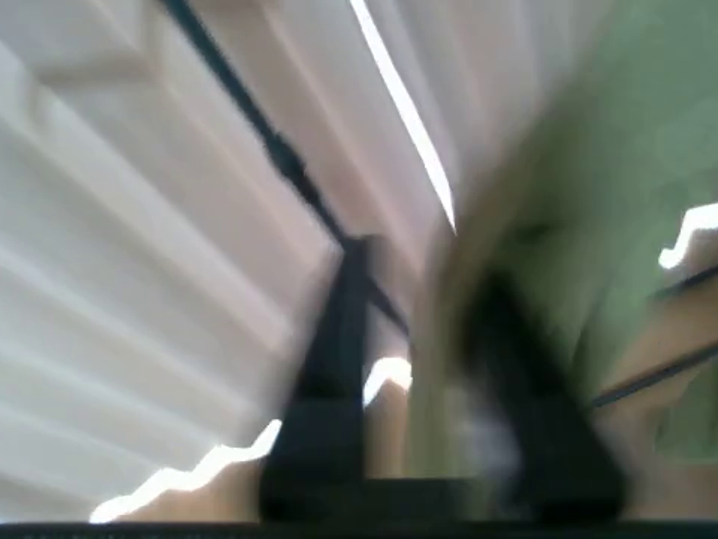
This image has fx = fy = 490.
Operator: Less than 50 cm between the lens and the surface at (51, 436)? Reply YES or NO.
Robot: NO.
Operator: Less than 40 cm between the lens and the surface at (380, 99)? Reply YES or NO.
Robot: NO.
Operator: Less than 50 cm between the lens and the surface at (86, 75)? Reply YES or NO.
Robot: NO.
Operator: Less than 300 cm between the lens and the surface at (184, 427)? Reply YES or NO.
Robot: YES.
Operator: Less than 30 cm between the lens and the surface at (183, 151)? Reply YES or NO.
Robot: NO.
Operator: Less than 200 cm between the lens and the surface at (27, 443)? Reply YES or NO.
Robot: YES.
